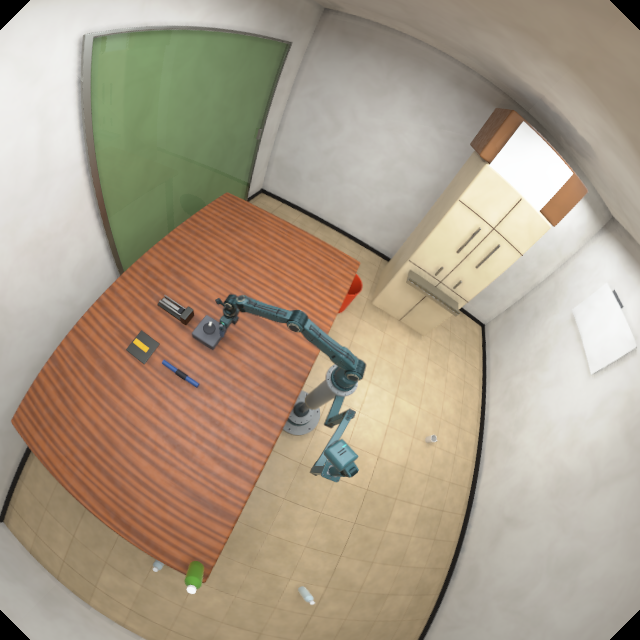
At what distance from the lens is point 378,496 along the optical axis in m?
1.847

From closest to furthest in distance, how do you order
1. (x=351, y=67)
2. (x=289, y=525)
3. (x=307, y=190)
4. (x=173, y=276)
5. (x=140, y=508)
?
(x=140, y=508) → (x=173, y=276) → (x=289, y=525) → (x=351, y=67) → (x=307, y=190)

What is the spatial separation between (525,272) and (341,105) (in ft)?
10.105

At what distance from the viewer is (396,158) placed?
2.434m

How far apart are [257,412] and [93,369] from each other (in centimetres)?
89.6

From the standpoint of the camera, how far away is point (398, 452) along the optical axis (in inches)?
83.65

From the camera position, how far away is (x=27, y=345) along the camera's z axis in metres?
0.878

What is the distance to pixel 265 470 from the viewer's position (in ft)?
5.593

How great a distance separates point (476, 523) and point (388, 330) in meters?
2.408

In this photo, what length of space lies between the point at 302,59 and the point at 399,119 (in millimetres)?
1297

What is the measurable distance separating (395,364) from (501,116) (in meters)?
2.547

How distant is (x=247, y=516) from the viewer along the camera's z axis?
146.7 centimetres

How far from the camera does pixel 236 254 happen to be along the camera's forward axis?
162.5cm

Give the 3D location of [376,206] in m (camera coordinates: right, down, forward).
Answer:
(0.705, -1.417, 2.985)

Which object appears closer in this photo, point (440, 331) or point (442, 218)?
point (442, 218)

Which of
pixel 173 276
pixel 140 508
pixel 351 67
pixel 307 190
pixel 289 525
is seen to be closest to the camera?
pixel 140 508

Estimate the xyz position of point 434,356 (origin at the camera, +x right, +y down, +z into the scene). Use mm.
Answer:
(1373, 438, 2894)

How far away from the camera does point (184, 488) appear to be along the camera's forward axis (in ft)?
2.850

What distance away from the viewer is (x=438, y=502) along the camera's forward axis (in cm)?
194.9

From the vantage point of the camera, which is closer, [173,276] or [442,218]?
[173,276]

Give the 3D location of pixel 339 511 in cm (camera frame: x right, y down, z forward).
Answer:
(15.6, 153.7, 169.1)

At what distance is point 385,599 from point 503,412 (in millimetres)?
2361
